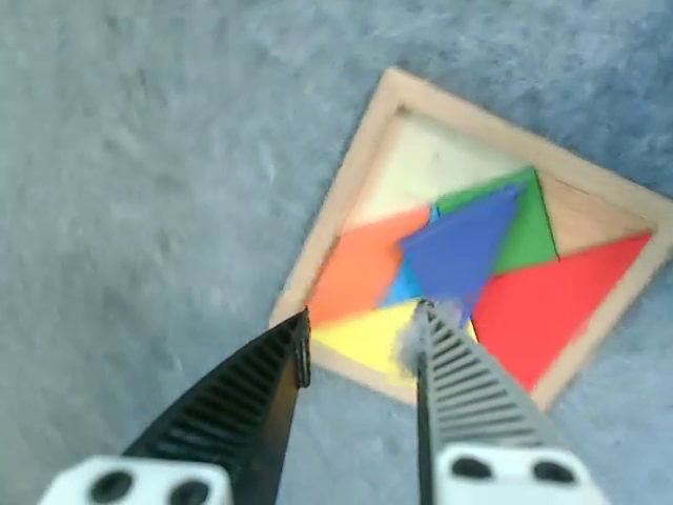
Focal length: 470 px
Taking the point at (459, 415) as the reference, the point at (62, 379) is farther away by 14.9 cm.
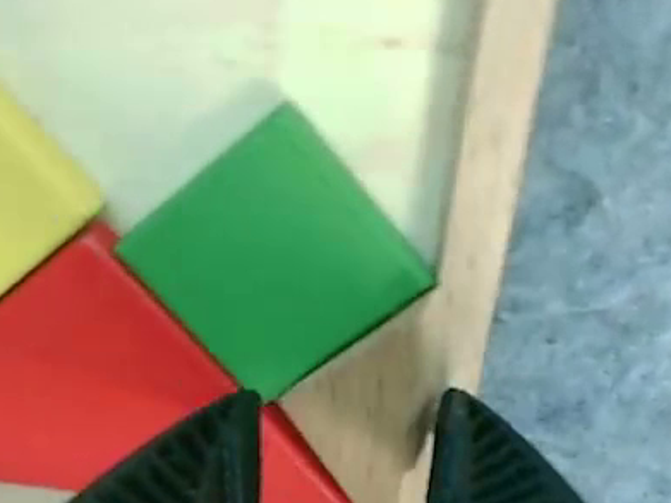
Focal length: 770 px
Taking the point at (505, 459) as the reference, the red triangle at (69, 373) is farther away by 2.0 cm.
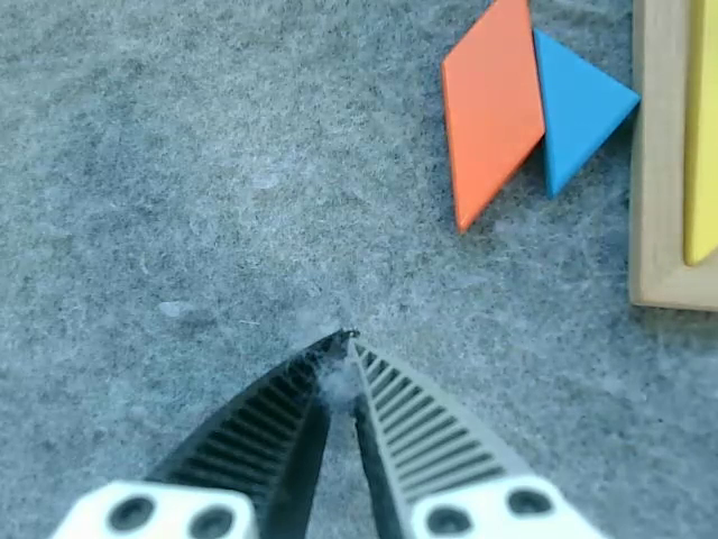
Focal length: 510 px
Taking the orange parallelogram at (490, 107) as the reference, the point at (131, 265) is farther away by 2.1 cm.
